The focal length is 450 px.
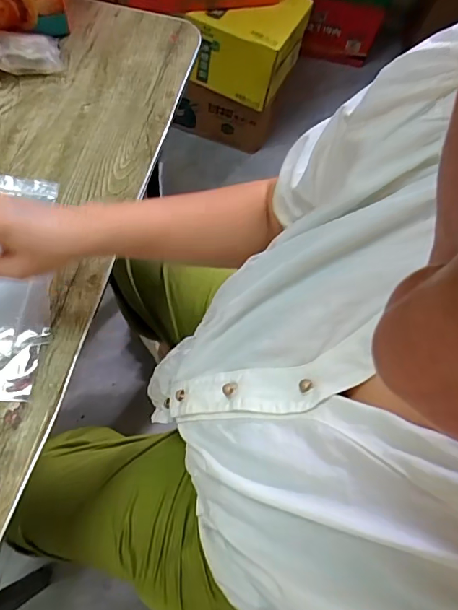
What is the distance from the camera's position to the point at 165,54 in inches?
25.55

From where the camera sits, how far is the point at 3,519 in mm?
394

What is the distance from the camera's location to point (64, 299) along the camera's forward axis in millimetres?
481

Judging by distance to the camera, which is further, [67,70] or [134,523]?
[67,70]

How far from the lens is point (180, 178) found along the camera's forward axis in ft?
4.903

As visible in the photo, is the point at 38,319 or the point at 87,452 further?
the point at 87,452

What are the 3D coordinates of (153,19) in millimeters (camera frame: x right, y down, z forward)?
(-119, -445, 672)

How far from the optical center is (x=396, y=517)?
22.7cm

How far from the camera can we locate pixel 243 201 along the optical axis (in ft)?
1.471

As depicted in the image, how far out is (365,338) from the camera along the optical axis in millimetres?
278

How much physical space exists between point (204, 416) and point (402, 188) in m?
0.203

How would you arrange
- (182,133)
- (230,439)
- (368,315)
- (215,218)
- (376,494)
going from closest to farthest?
(376,494) → (368,315) → (230,439) → (215,218) → (182,133)

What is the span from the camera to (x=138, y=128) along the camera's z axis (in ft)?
1.941

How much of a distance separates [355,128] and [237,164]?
1291mm

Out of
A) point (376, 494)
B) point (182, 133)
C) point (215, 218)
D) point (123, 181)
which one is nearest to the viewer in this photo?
point (376, 494)

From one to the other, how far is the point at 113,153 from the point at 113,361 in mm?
715

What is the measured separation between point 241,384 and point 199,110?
124.7 cm

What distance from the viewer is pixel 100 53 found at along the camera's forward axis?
0.645m

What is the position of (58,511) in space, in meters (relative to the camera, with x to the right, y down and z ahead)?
(-0.224, 0.268, 0.583)

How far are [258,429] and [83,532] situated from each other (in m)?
0.412

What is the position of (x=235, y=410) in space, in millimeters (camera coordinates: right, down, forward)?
(3, 71, 311)

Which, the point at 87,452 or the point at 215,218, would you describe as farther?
the point at 87,452

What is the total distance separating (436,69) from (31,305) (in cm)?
41.6
